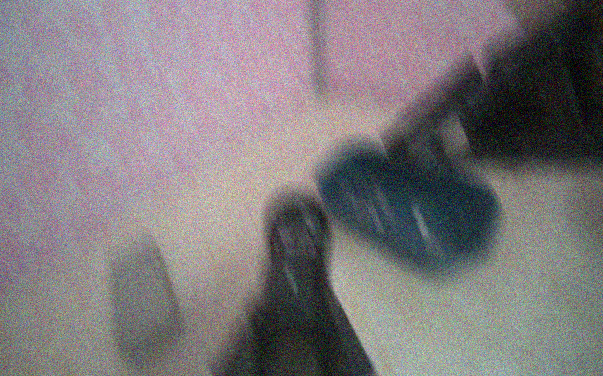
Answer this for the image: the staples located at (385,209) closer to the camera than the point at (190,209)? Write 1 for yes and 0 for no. 1
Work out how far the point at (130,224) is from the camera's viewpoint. 17.4 inches.
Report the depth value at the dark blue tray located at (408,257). 11.4 inches.
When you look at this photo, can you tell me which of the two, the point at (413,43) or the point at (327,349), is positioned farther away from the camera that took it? The point at (413,43).
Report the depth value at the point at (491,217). 10.9 inches.
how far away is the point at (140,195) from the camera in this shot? 19.8 inches.
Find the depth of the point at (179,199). 18.8 inches.
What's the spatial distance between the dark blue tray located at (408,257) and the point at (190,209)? 16.2 inches.
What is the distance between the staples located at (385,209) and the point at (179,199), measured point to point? 17.1 inches.
